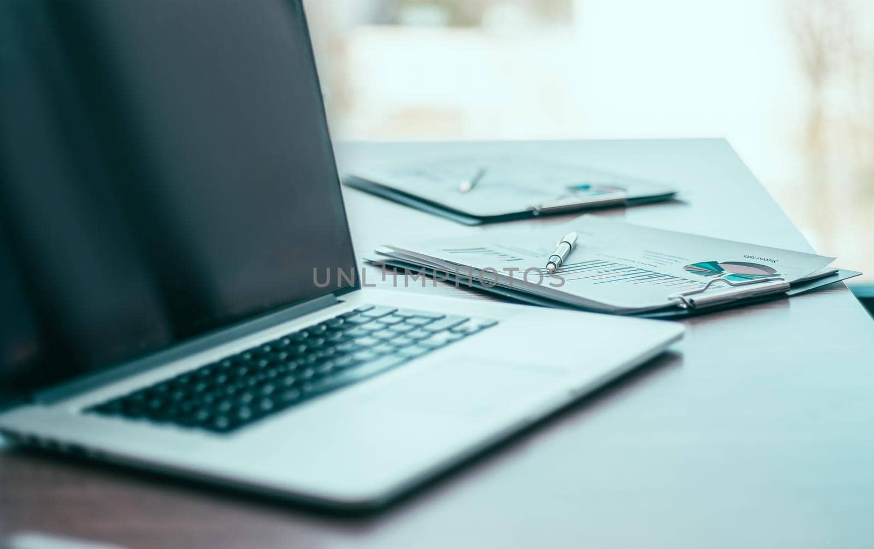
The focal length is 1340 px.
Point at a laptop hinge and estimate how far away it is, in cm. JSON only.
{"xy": [181, 349], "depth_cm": 83.2}
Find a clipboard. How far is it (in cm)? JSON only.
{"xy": [617, 268], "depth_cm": 102.7}
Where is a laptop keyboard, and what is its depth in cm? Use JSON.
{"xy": [293, 368], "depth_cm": 79.8}
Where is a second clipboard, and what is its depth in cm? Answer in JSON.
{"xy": [503, 186], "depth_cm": 135.5}
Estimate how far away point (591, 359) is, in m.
0.816
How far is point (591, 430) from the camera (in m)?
0.760
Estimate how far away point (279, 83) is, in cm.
94.7
